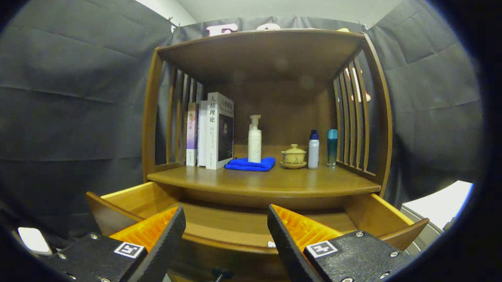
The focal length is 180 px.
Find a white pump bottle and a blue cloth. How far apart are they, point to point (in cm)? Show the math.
White pump bottle: at (255, 133), depth ≈ 55.8 cm
Blue cloth: at (240, 163), depth ≈ 52.2 cm
Difference across the image ≈ 11.7 cm
Depth difference = 55.8 − 52.2 = 3.6 cm
Straight-line distance = √(difference across the image² + depth difference²) = √(11.7² + 3.6²) = 12.2 cm
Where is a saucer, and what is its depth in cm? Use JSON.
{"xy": [286, 165], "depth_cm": 50.7}
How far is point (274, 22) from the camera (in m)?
1.160
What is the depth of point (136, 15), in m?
0.950
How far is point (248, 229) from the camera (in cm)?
32.5
